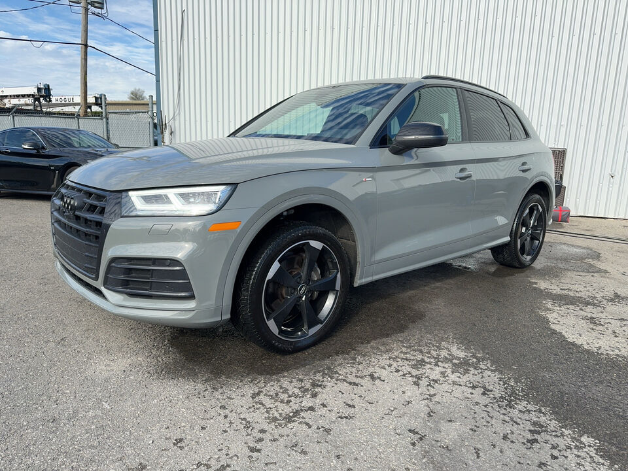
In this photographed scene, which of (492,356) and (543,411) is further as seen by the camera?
(492,356)

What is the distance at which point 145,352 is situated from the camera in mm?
2668

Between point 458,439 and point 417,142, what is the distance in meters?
1.69

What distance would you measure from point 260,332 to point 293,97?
240cm

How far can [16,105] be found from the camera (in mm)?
30594

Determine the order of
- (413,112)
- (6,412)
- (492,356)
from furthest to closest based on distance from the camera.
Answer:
(413,112) → (492,356) → (6,412)

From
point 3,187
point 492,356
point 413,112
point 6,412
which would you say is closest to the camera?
point 6,412

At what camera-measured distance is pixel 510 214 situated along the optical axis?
13.8 ft

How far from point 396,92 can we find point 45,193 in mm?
7260

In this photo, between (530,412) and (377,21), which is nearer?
(530,412)

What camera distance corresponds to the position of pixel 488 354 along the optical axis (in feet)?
9.18

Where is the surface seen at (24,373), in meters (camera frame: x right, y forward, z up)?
(-1.51, 2.41, -0.72)

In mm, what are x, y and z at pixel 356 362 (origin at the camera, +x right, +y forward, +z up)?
(242, 2650, -725)

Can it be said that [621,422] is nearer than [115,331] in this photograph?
Yes

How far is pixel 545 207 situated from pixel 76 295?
4416mm

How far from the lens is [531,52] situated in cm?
819

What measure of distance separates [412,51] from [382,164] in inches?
268

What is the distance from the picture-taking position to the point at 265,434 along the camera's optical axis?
2.00m

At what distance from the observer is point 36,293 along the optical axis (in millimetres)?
3566

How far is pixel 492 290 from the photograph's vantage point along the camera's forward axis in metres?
4.01

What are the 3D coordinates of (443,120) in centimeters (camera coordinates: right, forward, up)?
(100, 357, 89)

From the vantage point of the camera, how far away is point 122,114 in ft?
47.5

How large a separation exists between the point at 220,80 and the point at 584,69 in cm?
717
